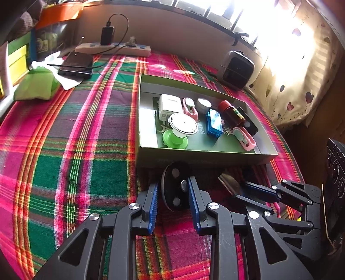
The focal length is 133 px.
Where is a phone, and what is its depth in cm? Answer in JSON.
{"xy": [76, 63], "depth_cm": 18.7}
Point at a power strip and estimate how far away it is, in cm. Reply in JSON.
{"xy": [112, 49], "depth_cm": 29.1}
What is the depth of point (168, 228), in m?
0.106
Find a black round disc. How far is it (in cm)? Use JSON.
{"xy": [172, 189], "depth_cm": 11.0}
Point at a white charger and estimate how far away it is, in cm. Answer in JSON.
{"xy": [169, 107], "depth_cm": 17.6}
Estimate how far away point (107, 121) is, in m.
0.156
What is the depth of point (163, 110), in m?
0.169
